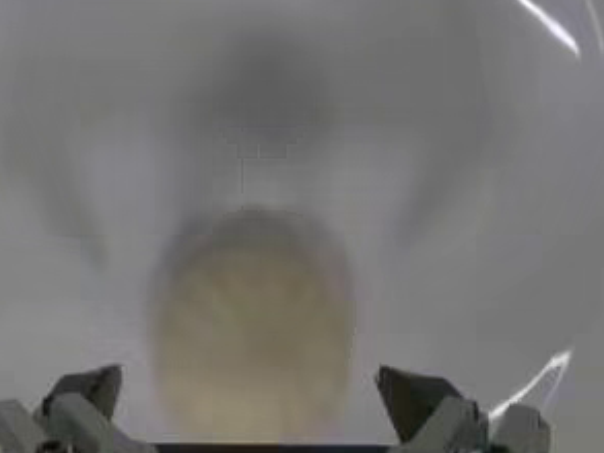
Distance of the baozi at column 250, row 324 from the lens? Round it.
11 inches
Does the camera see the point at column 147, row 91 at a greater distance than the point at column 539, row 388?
no
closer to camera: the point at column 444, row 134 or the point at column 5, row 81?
the point at column 5, row 81
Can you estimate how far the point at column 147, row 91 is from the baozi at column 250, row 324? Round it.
4 inches
